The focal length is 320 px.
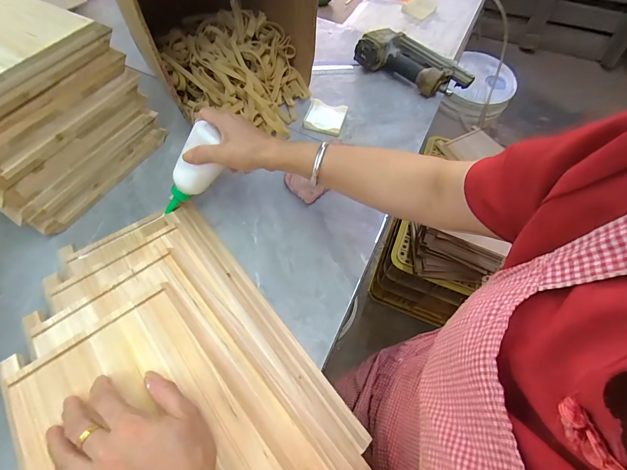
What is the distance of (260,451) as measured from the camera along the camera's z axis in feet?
1.014

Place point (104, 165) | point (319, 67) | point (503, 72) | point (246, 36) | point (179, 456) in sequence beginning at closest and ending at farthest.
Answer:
point (179, 456)
point (104, 165)
point (246, 36)
point (319, 67)
point (503, 72)

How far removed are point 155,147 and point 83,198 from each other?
0.145 meters

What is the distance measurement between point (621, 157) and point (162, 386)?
15.76 inches

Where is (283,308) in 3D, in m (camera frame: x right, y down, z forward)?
(-0.043, 0.104, 0.447)

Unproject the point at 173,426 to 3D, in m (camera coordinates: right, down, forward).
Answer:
(-0.127, 0.172, 0.284)

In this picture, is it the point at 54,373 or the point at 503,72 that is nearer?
the point at 54,373

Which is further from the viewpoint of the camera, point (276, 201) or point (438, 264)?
point (438, 264)

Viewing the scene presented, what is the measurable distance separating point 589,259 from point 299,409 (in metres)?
0.304

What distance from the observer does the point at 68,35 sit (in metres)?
0.378

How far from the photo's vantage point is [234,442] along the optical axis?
309 millimetres

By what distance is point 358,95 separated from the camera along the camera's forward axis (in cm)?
67.3

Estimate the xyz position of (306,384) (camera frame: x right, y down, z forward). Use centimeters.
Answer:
(-0.9, 18.1, 38.2)

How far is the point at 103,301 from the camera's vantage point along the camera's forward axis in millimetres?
386

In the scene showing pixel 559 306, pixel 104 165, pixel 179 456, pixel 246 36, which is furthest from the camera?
pixel 246 36

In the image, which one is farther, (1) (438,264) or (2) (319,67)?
(1) (438,264)

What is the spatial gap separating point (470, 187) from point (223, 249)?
0.346m

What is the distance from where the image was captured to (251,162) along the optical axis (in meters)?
0.418

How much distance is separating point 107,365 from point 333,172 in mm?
342

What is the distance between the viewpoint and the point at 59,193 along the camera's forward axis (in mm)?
458

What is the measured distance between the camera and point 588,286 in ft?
0.592

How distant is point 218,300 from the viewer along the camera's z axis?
0.406 meters

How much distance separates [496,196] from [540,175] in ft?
0.158
